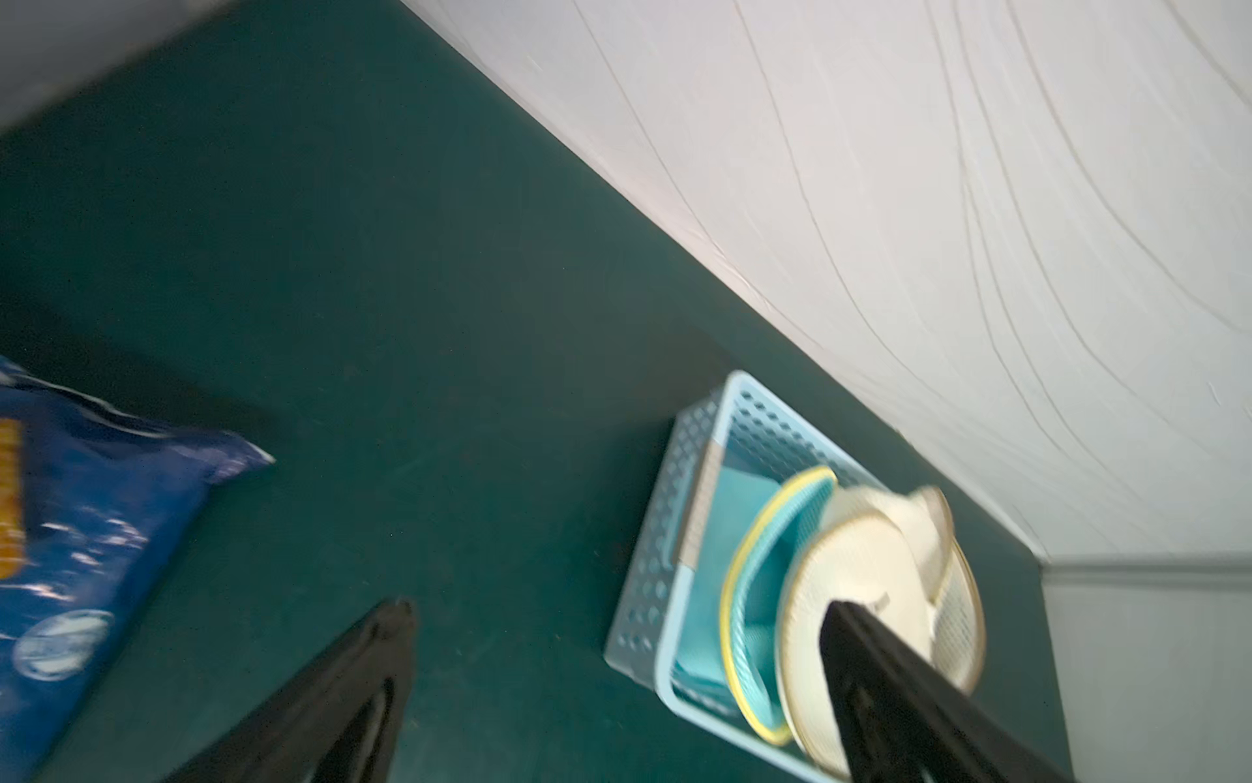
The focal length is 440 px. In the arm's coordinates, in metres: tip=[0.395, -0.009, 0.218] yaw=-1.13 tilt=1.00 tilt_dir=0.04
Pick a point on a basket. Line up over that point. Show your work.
Basket: at (767, 433)
Spot straight below the gripper: (437, 603)
Error right in the picture ≈ 0.234 m
Error up in the picture ≈ 0.116 m
Picture right, in the arm's axes = (cos(yaw), sin(yaw)) = (cos(-1.13), sin(-1.13)) = (0.427, -0.904)
Picture up, in the arm's axes = (-sin(yaw), cos(yaw)) = (0.904, 0.427)
Move = error right · picture right + error up · picture up = 0.234 · (0.427, -0.904) + 0.116 · (0.904, 0.427) = (0.205, -0.162) m
Target = tip + move = (0.395, -0.009) + (0.205, -0.162) = (0.600, -0.171) m
Length of the move = √(0.205² + (-0.162)²) = 0.261 m
Lined up before the move (within 0.02 m)? 0.261 ≥ 0.02, so no
